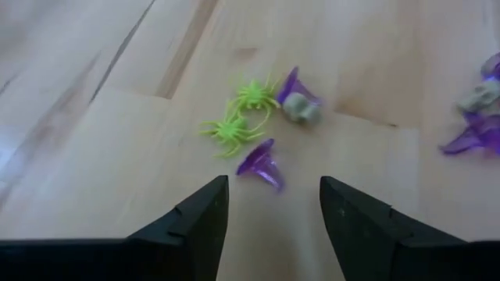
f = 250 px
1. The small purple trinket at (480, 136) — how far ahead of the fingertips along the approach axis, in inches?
0.8
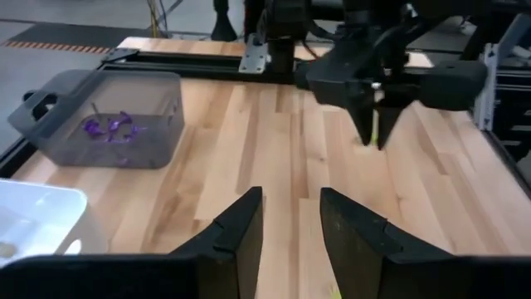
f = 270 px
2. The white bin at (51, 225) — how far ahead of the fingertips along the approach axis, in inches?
6.6
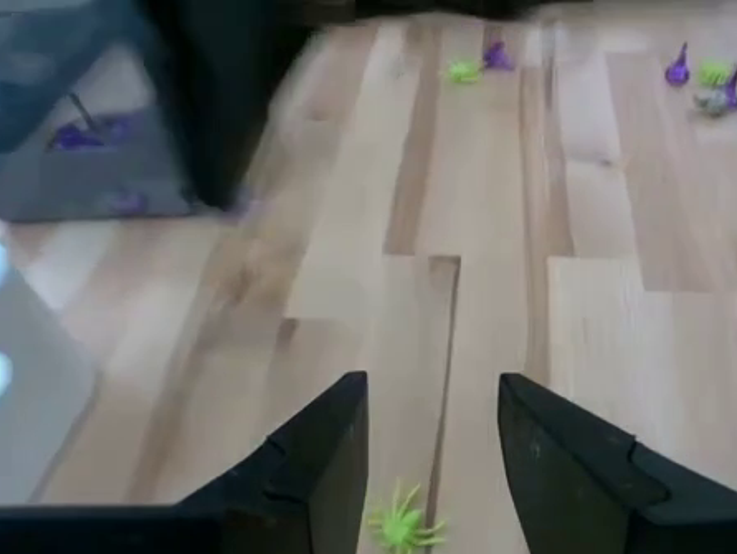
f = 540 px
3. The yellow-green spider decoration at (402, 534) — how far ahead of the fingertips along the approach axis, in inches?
2.4
